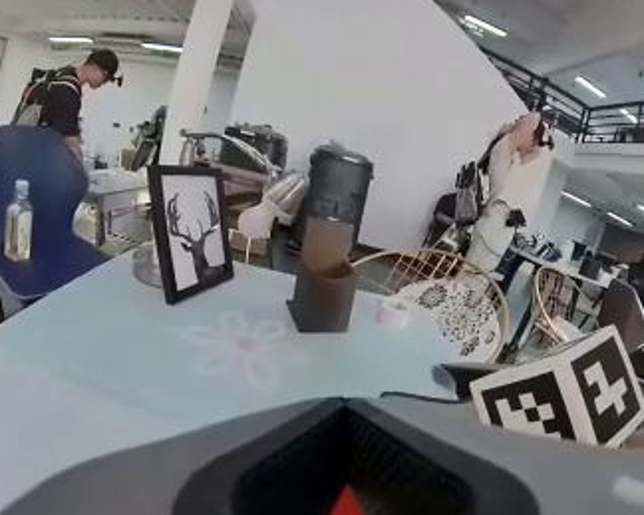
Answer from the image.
Input: Point (396, 203) — depth?
Output: 3.14 m
Input: Point (235, 309) — depth?
Output: 0.45 m
Input: Point (585, 124) — depth?
Output: 3.77 m
Input: Point (289, 124) — depth?
Output: 2.91 m
Input: Point (408, 0) — depth?
Output: 2.54 m
Input: Point (444, 88) — depth?
Output: 2.81 m
Input: I'd like the distance from the camera to point (440, 42).
Output: 2.67 m
